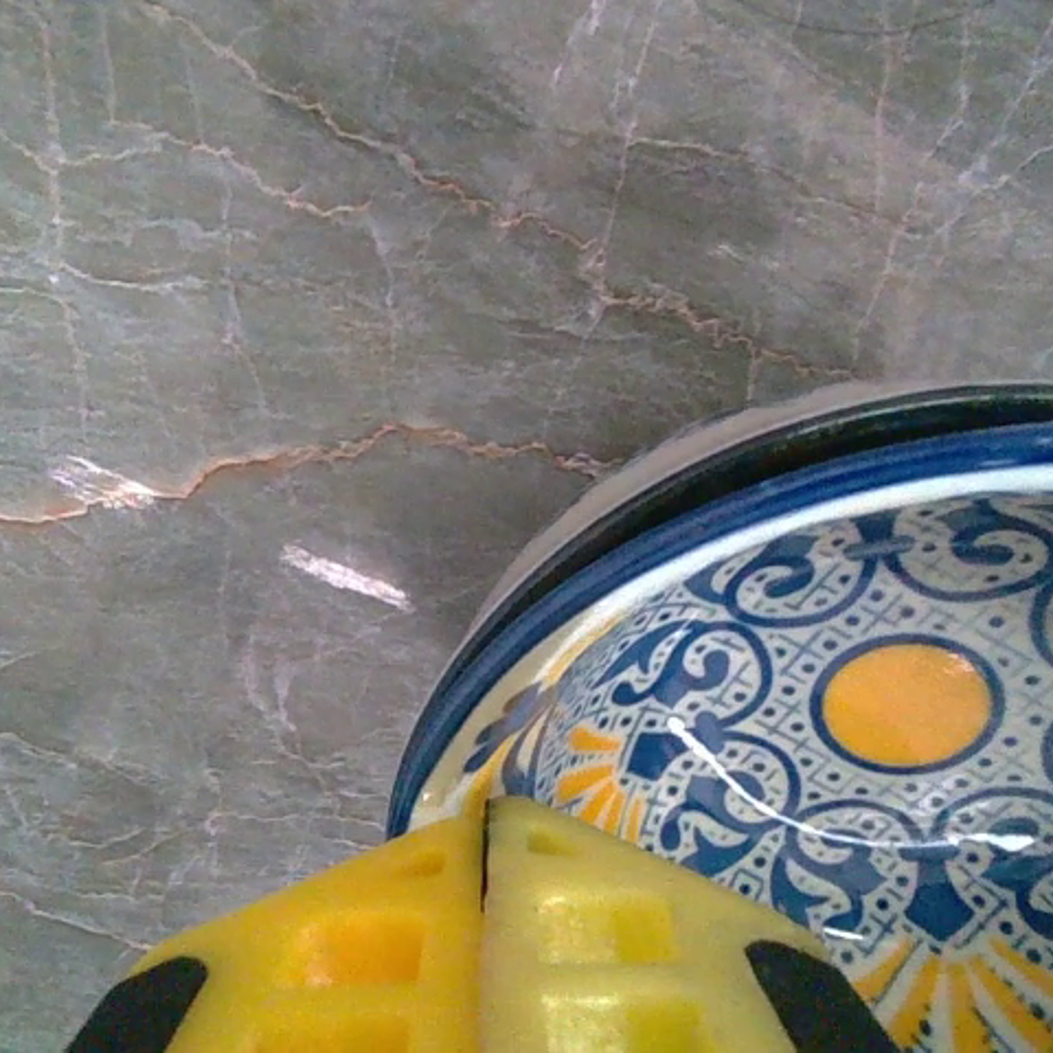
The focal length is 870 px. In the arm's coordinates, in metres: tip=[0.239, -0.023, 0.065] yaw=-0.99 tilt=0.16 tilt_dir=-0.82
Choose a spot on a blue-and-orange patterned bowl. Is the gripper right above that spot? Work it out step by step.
Blue-and-orange patterned bowl: pixel (885, 689)
Spot straight below the gripper: (446, 599)
Error right in the picture ≈ 0.061 m
Error up in the picture ≈ -0.004 m
Picture right, in the arm's axes = (cos(yaw), sin(yaw)) = (cos(-0.99), sin(-0.99)) = (0.549, -0.836)
Picture up, in the arm's axes = (-sin(yaw), cos(yaw)) = (0.836, 0.549)
Move = error right × picture right + error up × picture up = 0.061 × (0.549, -0.836) + (-0.004) × (0.836, 0.549) = (0.030, -0.053) m
Target = tip + move = (0.239, -0.023) + (0.030, -0.053) = (0.269, -0.076) m
Distance to move = √(0.030² + (-0.053)²) = 0.061 m
Lined up (within 0.02 m)? 0.061 ≥ 0.02, so no
